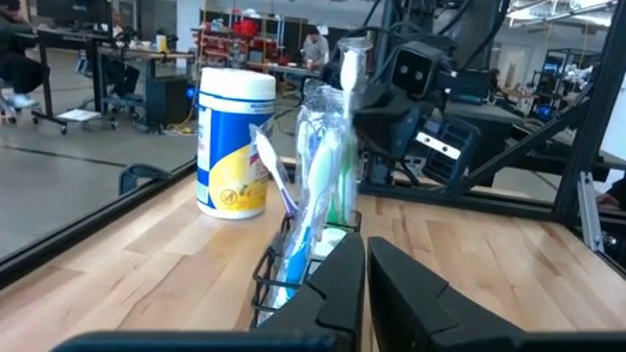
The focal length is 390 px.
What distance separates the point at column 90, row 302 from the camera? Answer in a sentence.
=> The camera sees the point at column 90, row 302 at a depth of 0.36 m.
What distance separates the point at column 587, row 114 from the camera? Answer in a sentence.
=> The camera sees the point at column 587, row 114 at a depth of 0.62 m.
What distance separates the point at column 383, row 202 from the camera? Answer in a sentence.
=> The camera sees the point at column 383, row 202 at a depth of 0.67 m.
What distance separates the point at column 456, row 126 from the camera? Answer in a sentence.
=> The camera sees the point at column 456, row 126 at a depth of 0.38 m.
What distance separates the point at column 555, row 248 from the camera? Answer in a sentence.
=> The camera sees the point at column 555, row 248 at a depth of 0.57 m.
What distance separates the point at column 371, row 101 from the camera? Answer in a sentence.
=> The camera sees the point at column 371, row 101 at a depth of 0.37 m.
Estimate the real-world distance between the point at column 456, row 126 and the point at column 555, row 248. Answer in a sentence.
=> From the point at column 456, row 126 to the point at column 555, row 248 it is 0.33 m.
